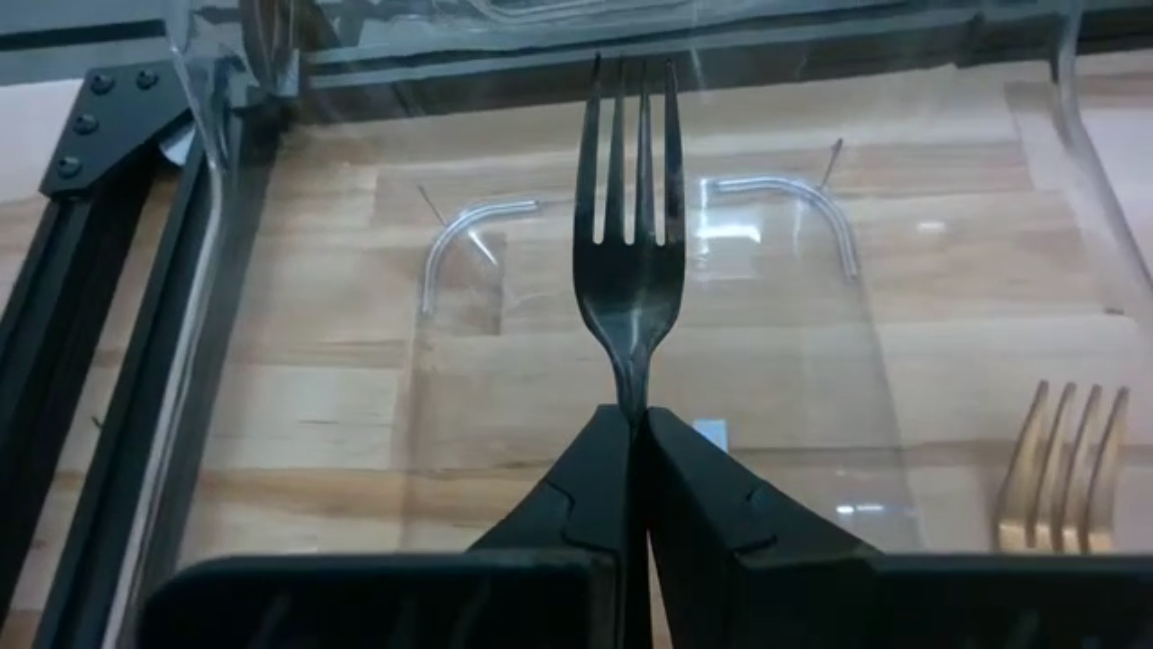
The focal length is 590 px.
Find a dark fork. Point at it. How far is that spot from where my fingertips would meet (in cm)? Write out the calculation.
Where the fingertips would meet: pixel (635, 431), depth: about 11.0 cm
Dark fork: pixel (626, 273), depth: about 11.2 cm
Ahead = object depth - fingertip depth = 11.2 - 11.0 = 0.2 cm
Right of the fingertips: about -0.2 cm
Down from the fingertips: about -3.0 cm
Distance = sqrt(ahead^2 + right^2 + down^2) = sqrt(0.2^2 + (-0.2)^2 + (-3.0)^2) = 3.0 cm
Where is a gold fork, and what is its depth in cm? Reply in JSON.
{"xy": [1054, 503], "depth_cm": 15.3}
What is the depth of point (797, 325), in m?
0.182
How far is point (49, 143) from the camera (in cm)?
25.7
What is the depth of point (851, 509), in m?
0.161
